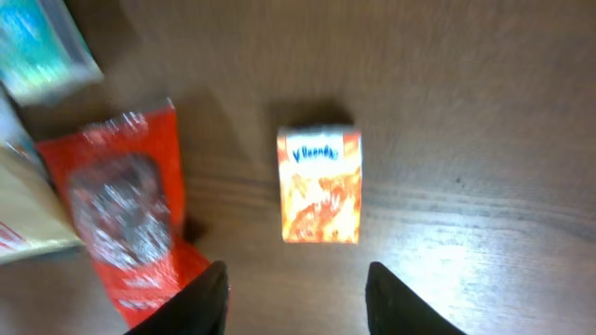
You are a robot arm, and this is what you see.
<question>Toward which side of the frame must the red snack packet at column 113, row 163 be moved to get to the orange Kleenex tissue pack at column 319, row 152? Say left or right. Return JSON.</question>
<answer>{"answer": "right"}</answer>
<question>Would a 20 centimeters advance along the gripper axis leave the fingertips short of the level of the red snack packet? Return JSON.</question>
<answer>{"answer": false}</answer>
